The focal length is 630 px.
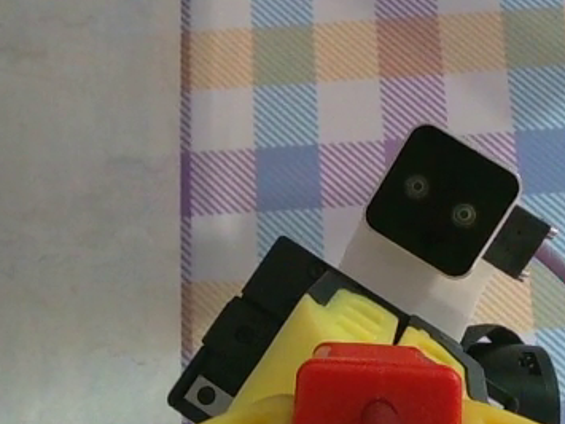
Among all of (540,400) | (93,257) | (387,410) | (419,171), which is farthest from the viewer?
(93,257)

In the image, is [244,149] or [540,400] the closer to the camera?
[540,400]

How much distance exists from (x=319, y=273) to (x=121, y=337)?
1.367 ft

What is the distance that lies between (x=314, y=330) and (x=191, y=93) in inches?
30.86

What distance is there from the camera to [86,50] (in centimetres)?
54.2

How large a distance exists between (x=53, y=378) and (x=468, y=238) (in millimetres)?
357

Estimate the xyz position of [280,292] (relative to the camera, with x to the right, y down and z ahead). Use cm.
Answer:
(0.0, 2.6, 20.6)

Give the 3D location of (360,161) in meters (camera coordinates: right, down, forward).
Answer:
(0.106, -0.068, 0.837)

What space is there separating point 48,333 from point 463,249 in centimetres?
34.7

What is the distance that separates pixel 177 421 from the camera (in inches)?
28.22

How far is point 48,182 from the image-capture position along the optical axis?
46.9cm

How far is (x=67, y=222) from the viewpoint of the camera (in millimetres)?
496

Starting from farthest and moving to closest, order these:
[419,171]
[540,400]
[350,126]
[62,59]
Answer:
[350,126]
[62,59]
[540,400]
[419,171]

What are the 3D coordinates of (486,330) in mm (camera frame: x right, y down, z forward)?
(98, 57, 294)

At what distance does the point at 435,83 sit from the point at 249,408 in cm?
80.6

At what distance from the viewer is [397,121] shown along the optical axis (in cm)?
83.8

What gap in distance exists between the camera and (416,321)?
0.190 m

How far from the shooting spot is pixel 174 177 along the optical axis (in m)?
0.751

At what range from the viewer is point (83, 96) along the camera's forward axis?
531mm

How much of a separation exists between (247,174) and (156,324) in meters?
0.263

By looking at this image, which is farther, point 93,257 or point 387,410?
point 93,257

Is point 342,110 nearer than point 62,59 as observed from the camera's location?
No

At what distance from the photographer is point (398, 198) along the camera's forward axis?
205mm
